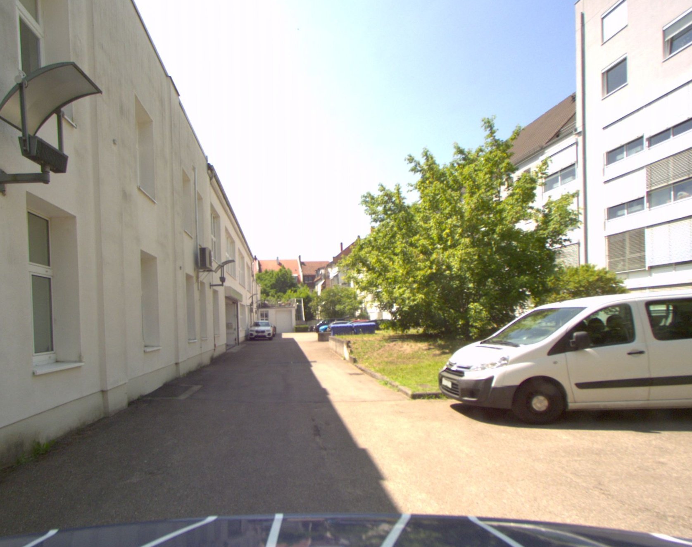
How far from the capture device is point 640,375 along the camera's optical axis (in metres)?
5.91

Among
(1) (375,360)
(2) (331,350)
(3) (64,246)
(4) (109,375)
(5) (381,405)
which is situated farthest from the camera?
(2) (331,350)

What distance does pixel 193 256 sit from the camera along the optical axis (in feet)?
42.3

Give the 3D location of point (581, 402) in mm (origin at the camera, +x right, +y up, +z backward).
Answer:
(3216, -1848, -5767)

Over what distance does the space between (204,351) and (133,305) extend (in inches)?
274

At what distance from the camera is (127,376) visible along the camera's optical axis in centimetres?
668

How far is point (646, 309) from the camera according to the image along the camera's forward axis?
6.19 m

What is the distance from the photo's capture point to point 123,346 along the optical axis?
6.41 metres

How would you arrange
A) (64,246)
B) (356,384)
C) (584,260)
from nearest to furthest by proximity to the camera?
(64,246), (356,384), (584,260)

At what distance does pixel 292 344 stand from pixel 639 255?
1981cm

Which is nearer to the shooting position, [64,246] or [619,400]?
[64,246]

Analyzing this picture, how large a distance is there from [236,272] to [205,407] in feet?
66.0

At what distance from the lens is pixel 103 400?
214 inches

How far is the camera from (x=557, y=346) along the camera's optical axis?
5.91 m

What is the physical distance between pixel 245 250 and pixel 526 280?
24.4 m

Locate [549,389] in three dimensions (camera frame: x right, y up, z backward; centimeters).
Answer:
(290, -174, -599)

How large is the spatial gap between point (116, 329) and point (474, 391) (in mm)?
6104

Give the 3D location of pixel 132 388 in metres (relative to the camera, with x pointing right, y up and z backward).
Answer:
(-4.40, -2.32, -6.83)

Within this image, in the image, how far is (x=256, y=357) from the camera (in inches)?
695

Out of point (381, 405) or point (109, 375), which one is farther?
point (381, 405)

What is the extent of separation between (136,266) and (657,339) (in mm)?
9547

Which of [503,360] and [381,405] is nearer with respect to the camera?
[503,360]

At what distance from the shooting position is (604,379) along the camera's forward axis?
19.1 feet
